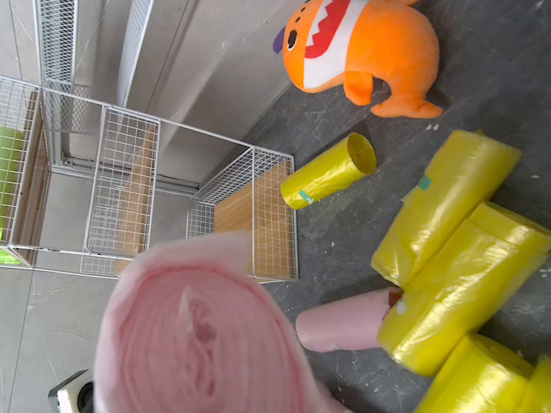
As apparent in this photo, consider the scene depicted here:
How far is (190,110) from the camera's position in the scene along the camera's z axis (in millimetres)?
660

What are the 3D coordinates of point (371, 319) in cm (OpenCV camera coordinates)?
(9.1, 10.8, 35.0)

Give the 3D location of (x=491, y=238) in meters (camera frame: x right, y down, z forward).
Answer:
(0.151, 0.023, 0.279)

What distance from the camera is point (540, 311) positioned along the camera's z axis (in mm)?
294

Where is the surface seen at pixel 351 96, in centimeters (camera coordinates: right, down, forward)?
(8.5, -12.4, 41.8)

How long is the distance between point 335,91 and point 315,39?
11.2 cm

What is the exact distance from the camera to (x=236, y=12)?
488 mm

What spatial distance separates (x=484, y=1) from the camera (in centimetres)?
36.7

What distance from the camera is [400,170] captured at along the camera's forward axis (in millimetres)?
406

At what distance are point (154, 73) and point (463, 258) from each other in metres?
0.53

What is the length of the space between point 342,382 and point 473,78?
0.34 m

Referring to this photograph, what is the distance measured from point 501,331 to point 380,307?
86 millimetres

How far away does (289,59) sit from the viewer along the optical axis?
446mm

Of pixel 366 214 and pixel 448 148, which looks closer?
pixel 448 148

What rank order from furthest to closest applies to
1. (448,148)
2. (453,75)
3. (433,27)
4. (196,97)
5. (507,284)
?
(196,97), (433,27), (453,75), (448,148), (507,284)

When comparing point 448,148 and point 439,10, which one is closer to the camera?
point 448,148

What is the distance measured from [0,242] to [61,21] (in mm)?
320

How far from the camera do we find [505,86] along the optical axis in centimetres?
33.9

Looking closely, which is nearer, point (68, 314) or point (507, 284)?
point (507, 284)

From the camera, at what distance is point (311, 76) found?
43.6 centimetres

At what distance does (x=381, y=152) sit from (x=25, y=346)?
802 mm

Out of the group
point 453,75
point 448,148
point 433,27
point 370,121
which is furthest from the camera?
point 370,121

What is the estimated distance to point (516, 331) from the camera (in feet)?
0.99
